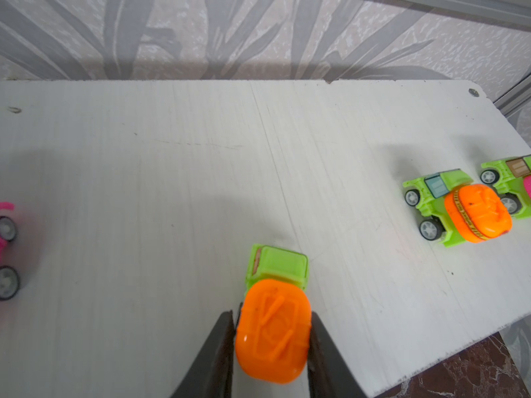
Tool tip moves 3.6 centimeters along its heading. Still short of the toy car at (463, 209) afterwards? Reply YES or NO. YES
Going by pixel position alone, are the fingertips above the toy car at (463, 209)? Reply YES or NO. NO.
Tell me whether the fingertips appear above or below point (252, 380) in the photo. In the photo, the fingertips are above point (252, 380).
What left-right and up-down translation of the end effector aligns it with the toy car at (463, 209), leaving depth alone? It needs 10.8 centimeters right and 2.6 centimeters up.
